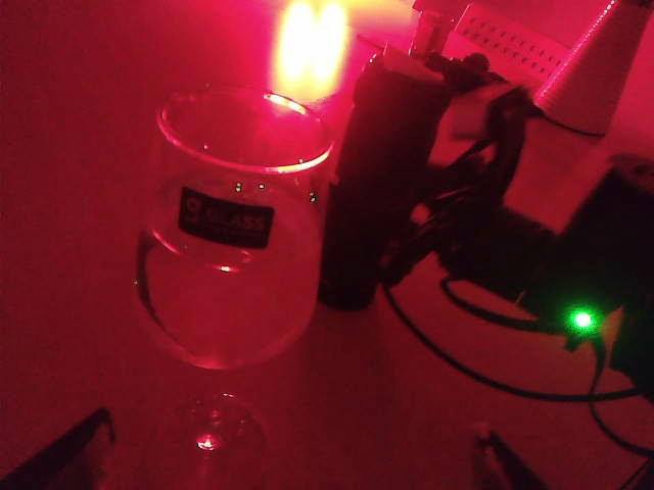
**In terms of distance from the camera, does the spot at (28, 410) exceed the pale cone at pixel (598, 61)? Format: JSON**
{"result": false}

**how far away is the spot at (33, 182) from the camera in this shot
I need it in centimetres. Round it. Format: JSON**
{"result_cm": 47}

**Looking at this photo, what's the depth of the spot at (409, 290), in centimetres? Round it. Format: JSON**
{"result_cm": 45}

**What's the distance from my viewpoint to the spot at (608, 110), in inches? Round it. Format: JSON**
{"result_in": 35}

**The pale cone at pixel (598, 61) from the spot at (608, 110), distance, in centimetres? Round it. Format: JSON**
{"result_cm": 10}

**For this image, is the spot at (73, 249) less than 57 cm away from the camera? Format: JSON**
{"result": true}

